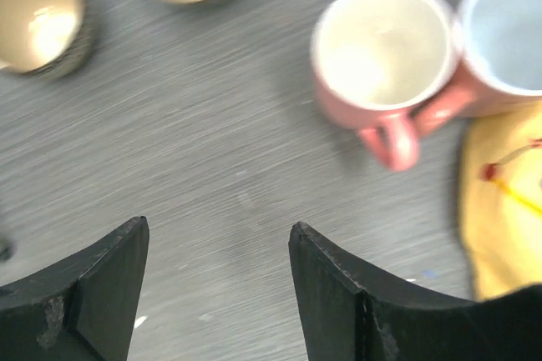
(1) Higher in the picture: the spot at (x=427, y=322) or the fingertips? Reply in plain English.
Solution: The fingertips are higher in the picture.
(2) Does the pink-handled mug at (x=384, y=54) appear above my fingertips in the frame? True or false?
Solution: True.
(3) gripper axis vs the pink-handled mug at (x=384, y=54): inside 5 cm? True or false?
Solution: false
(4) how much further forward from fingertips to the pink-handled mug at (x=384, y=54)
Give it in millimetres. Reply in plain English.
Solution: The axial distance from the jaws to the pink-handled mug at (x=384, y=54) is 137 mm.
